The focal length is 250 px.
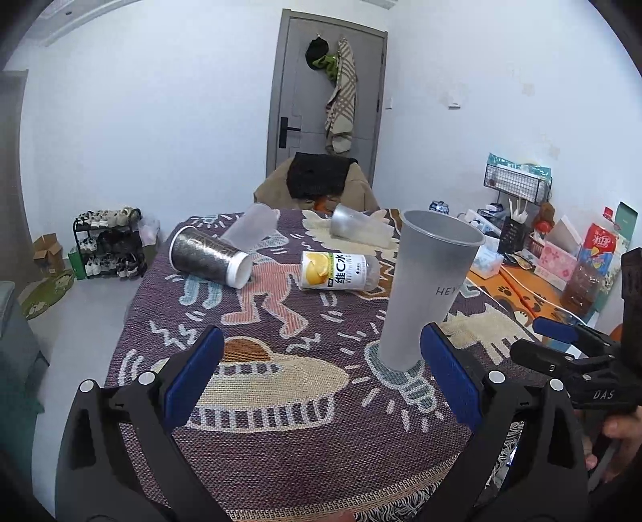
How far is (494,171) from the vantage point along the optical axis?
2.481ft

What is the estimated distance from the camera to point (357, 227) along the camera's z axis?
0.606 meters

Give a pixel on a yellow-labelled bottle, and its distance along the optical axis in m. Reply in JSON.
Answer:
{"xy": [337, 271], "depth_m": 0.393}

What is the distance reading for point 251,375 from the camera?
9.80 inches

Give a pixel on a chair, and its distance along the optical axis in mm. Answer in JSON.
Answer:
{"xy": [275, 189], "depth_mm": 1172}

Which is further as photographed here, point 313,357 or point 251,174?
point 251,174

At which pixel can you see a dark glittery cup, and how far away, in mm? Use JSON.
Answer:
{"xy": [209, 257], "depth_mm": 375}

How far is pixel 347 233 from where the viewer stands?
617 mm

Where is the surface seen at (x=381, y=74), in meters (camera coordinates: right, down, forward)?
(0.514, -1.541, 1.607)

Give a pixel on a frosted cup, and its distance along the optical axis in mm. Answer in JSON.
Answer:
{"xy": [253, 231], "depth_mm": 539}

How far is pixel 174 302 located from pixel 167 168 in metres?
1.656

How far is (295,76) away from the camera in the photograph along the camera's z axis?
1.467 meters

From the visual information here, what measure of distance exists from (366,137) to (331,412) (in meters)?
2.030

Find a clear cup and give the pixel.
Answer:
(361, 229)

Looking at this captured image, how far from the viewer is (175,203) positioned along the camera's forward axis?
1645 mm

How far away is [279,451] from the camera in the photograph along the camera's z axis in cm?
17.5

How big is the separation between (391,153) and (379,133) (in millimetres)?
281

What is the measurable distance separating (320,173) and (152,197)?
137.6 cm

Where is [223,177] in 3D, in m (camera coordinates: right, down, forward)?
(-0.733, -0.600, 1.689)

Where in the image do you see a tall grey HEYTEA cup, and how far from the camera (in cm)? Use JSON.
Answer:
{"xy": [425, 289], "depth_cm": 20.8}

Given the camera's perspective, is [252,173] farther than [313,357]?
Yes

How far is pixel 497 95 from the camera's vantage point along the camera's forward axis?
75.3 cm

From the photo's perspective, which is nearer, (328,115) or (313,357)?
(313,357)
